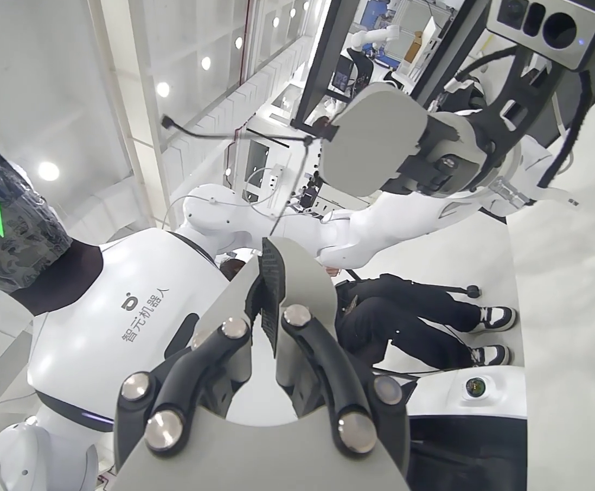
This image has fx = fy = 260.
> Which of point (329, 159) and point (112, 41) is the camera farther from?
Point (112, 41), I'd say.
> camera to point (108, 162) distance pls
Around 2.54 m.
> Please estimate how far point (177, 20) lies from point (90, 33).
Best guess: 0.98 m.
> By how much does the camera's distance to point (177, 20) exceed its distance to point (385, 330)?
By about 1.48 m.
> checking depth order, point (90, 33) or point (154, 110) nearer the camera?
I'd say point (90, 33).
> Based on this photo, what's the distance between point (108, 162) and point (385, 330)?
3.05 m
